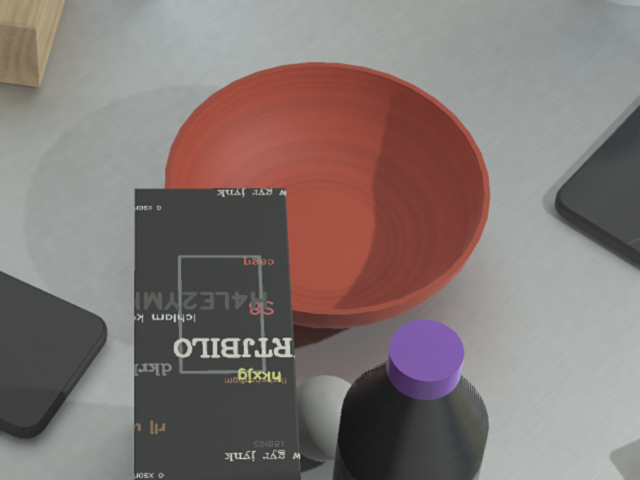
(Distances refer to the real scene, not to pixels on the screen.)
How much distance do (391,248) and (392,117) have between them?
0.070 metres

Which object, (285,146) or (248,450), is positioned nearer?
(248,450)

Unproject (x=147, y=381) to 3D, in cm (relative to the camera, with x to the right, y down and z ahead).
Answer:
(-6.6, 5.4, 84.5)

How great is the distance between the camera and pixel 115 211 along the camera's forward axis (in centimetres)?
111.7

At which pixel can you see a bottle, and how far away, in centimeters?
[413,413], 88.2 centimeters

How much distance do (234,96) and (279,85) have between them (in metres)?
0.026

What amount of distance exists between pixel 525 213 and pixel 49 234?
0.799ft

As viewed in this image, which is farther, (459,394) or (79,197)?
(79,197)

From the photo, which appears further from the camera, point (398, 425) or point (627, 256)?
point (627, 256)

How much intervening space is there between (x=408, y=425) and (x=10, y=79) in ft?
1.237

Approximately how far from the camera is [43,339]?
105.6 cm

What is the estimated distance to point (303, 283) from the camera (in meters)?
1.091

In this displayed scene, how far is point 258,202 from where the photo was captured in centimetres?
90.3

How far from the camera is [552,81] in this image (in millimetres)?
1191

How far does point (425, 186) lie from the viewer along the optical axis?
1119 mm

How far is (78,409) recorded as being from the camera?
104.2cm

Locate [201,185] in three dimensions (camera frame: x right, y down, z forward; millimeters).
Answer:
(-59, -27, 1104)

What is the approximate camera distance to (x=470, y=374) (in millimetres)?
1068
